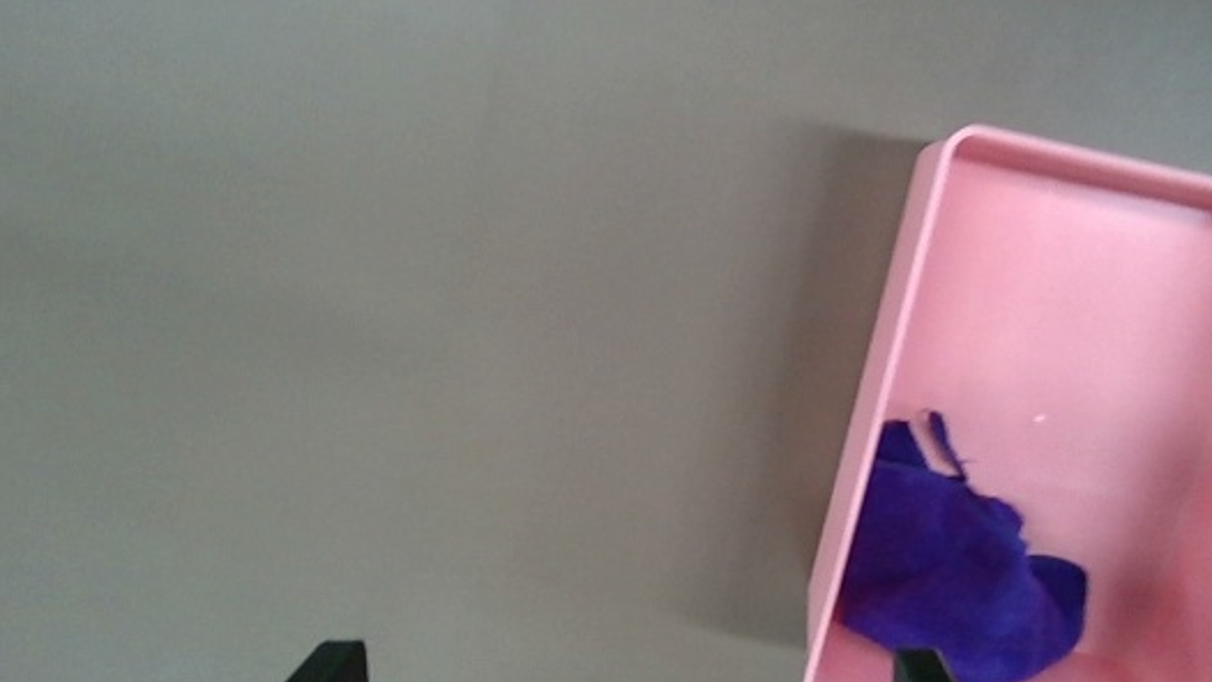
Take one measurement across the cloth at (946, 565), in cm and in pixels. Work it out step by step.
Physical size ~ 12.0 cm
Endpoints: (867, 639), (1011, 507)
Size in the image = sqrt((1011 - 867)**2 + (639 - 507)**2) = 195 px
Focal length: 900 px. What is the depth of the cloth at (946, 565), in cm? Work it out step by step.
Distance = focal length * physical size / size in the image = 900 * 12.0 / 195 = 55.4 cm
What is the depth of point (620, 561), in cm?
58.8
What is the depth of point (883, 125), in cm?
51.1
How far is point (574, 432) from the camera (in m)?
0.566
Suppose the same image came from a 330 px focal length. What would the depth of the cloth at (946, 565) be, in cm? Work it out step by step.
Distance = focal length * physical size / size in the image = 330 * 12.0 / 195 = 20.3 cm
